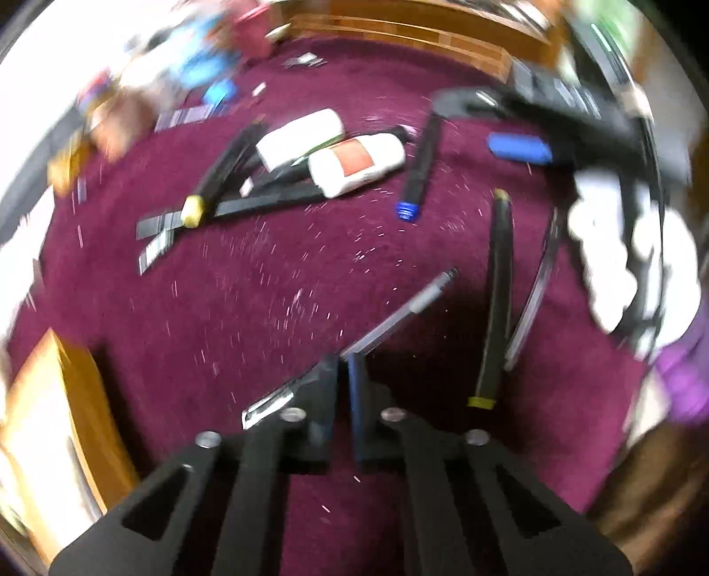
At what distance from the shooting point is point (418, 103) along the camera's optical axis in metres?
0.219

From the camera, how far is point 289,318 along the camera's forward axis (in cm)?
15.1

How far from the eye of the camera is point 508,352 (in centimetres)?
11.9

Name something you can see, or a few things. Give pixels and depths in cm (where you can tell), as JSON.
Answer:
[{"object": "maroon counter", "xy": [231, 310], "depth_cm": 16.1}, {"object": "thin clear pen", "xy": [401, 313]}, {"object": "black marker", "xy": [496, 301], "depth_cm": 12.5}]

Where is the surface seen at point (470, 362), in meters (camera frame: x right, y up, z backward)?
(0.065, -0.035, -0.123)

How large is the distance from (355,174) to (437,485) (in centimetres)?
17.0

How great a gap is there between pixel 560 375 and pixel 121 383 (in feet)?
0.975

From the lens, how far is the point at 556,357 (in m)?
0.111

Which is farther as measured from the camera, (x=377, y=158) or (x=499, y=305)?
(x=377, y=158)

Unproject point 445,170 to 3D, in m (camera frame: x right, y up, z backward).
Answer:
(0.076, 0.088, -0.175)

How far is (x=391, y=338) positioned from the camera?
136mm

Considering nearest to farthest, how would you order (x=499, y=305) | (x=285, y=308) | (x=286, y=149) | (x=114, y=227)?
(x=499, y=305)
(x=285, y=308)
(x=286, y=149)
(x=114, y=227)

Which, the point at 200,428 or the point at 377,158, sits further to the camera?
the point at 377,158

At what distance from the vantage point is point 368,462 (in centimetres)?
6.3

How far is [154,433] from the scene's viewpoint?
0.135 meters

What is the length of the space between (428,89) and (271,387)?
0.304 m

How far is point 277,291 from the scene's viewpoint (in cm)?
16.0

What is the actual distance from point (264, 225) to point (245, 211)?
1.9 centimetres
